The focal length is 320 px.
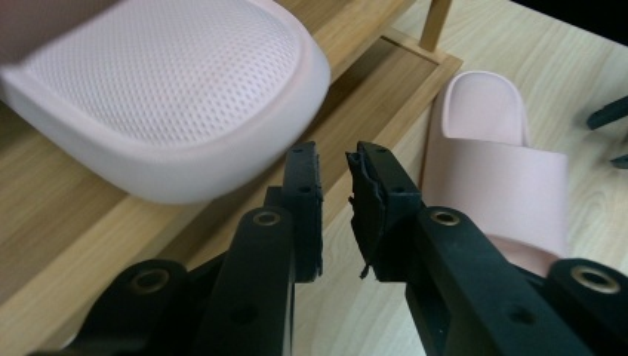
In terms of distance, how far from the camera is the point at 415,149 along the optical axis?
33.9cm

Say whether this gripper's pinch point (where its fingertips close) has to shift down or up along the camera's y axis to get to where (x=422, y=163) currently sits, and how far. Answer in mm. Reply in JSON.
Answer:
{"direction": "up", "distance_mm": 22}

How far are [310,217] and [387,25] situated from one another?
0.120 m

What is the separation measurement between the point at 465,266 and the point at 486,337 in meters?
0.015

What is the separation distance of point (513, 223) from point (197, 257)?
10.32 inches

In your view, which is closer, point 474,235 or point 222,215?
point 474,235

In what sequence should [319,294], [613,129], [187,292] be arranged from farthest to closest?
1. [613,129]
2. [319,294]
3. [187,292]

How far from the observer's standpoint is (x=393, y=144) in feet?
1.095

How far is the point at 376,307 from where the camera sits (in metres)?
0.270

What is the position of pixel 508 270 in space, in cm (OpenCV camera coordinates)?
(3.6, 1.7, 5.9)

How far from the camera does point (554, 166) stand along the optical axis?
0.781 ft

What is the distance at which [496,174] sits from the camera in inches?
9.67

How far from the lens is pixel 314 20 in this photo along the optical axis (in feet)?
0.520

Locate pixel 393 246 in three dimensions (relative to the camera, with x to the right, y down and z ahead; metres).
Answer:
(0.021, 0.018, 0.087)

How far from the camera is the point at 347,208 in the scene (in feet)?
1.026

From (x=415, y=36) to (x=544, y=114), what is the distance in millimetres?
180

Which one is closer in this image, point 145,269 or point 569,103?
point 145,269

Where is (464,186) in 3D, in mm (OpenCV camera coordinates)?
(121, 6, 258)

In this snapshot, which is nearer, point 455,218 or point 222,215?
point 455,218

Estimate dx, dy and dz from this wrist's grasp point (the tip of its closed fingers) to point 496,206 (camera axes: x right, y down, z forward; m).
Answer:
(0.129, 0.014, 0.129)

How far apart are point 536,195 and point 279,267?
245mm

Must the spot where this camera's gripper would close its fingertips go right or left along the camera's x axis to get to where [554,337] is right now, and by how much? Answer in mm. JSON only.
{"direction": "right", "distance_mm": 26}

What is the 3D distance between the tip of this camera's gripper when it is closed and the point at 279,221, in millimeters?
42

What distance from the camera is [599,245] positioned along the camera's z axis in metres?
0.286

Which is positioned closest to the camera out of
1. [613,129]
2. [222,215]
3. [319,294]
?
[319,294]

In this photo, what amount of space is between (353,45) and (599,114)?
1.051ft

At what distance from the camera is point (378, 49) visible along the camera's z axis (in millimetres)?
402
